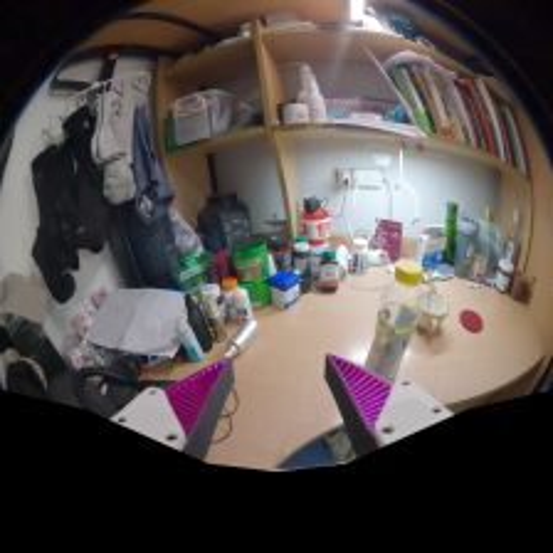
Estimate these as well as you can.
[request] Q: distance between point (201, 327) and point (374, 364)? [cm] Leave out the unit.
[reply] 35.9
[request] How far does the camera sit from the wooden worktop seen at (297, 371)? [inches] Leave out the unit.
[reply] 15.8
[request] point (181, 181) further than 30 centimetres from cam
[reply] yep
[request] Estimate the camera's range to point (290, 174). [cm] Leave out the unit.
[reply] 64.4
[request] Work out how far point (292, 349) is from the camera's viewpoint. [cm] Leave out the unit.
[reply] 45.6
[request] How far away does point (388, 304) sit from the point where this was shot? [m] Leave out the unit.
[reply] 0.274
